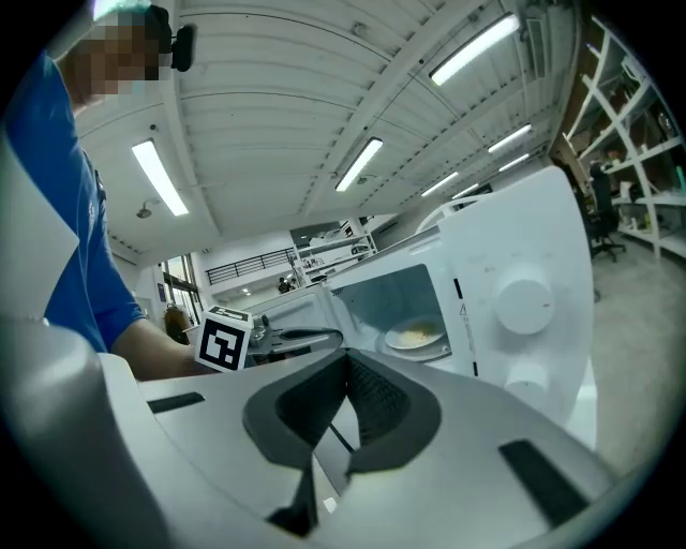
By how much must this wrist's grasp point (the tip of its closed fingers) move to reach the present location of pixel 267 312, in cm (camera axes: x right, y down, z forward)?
(-16.6, 4.2, 24.0)

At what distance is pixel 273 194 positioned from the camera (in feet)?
8.960

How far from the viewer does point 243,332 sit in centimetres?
16.5

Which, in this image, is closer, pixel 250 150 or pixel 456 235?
pixel 456 235

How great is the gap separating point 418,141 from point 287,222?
331.0 cm

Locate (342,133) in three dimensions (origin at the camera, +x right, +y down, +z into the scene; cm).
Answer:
(-1.4, -191.2, 187.2)

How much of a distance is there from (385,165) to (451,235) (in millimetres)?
3764

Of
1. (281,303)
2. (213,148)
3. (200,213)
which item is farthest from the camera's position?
(200,213)

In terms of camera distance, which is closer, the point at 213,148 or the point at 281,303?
the point at 281,303

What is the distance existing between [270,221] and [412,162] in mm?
3485

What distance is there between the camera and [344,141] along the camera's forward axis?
192.6 cm

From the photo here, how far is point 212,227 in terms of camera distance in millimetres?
2452

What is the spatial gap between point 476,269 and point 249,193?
3122 millimetres

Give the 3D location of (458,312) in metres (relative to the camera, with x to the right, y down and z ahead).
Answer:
(0.122, 0.044, 0.150)

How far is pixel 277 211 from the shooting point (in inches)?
131.27

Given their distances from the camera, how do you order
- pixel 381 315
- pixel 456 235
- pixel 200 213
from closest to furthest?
pixel 456 235
pixel 381 315
pixel 200 213

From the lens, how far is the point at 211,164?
148.8 centimetres

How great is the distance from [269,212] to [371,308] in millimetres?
3524

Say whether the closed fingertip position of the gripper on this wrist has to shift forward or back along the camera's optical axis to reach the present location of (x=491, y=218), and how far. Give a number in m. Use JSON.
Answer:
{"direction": "back", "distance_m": 0.022}

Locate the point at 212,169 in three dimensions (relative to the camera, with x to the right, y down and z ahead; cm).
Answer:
(-169.7, -131.3, 157.4)

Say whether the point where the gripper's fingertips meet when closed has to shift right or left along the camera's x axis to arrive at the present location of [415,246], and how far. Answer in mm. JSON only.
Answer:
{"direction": "right", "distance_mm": 89}

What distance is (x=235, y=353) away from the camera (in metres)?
0.158

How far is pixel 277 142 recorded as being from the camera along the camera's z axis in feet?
5.492

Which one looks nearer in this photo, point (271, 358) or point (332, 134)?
point (271, 358)

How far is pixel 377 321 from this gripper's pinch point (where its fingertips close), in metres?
0.393

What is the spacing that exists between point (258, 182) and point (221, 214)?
3.334 feet

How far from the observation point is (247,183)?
7.055 ft
